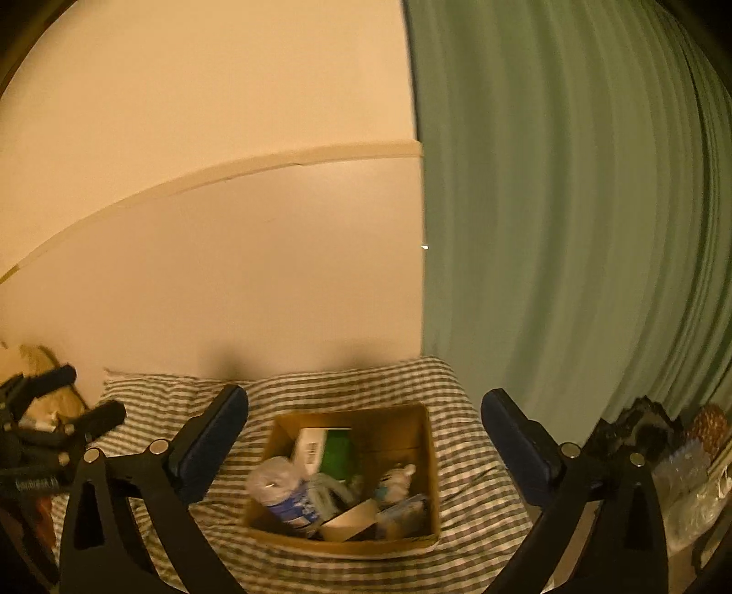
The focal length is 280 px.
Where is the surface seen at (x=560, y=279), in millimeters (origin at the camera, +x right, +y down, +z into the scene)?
(498, -66, 600)

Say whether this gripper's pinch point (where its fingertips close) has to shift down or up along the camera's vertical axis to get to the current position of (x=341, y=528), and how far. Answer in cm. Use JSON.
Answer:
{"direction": "down", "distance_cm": 21.4}

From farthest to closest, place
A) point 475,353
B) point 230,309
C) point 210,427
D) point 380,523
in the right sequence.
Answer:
point 475,353 → point 230,309 → point 380,523 → point 210,427

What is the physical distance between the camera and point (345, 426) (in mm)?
380

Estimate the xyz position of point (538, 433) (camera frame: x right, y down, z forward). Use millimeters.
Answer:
(56, 42, 73)

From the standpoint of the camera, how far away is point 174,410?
1.577 ft

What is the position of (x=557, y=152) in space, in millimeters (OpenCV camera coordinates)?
(445, -356, 477)

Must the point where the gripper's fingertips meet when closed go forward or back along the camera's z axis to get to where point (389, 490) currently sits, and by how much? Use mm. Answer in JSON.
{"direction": "forward", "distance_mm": 175}

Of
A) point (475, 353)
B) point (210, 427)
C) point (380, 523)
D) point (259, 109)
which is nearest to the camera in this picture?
point (210, 427)

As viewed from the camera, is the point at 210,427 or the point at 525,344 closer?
the point at 210,427

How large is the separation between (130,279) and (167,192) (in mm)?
222

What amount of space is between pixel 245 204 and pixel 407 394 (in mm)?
446

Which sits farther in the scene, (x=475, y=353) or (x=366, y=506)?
(x=475, y=353)

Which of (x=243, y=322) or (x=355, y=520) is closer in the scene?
(x=355, y=520)

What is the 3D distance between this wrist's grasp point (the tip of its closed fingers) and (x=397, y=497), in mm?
263

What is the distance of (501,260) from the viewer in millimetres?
602

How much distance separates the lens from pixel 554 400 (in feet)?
2.612

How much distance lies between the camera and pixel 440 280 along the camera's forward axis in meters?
0.549

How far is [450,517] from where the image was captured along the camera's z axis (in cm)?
29.1

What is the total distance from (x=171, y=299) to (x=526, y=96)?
894mm

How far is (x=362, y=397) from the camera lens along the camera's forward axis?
0.502 metres

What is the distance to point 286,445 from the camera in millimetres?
370

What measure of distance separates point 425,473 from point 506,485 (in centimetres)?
12.7

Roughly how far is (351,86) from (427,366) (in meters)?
0.552

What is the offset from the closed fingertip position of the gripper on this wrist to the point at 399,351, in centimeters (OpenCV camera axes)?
(6.9, 6.3, 46.4)

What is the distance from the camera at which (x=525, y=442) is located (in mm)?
73

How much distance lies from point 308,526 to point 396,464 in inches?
6.94
